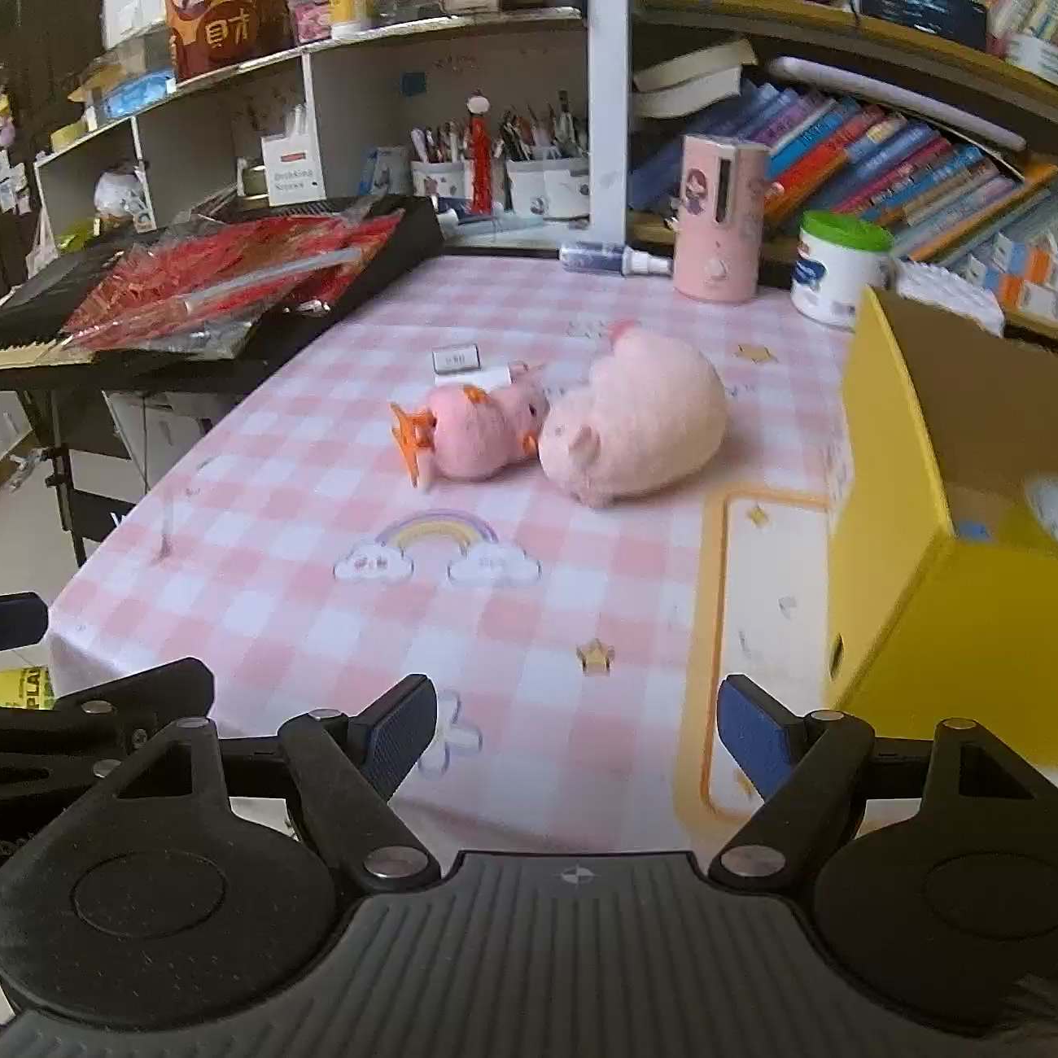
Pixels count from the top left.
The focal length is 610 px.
Check whether the pale pink plush pig seen at (646, 420) measures more than 0.035 m from side to side. Return JSON.

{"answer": true}

Estimate the physical length of the pale pink plush pig seen at (646, 420) from the picture. (Unit: m) Return JSON.

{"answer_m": 0.102}

Compare the smaller pink plush seen at (465, 431) with the yellow box seen at (1008, 615): which one is closer to the camera? Return JSON.

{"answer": "yellow box"}

